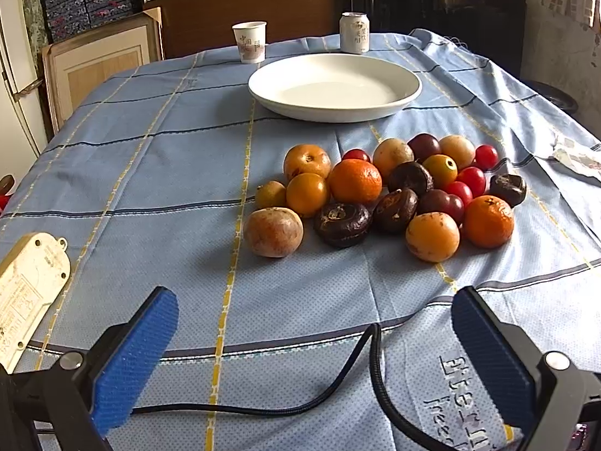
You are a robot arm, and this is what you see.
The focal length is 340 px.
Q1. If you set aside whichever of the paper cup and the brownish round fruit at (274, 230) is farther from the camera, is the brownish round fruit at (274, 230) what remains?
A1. yes

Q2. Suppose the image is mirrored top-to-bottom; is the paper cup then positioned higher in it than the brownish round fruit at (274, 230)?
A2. no

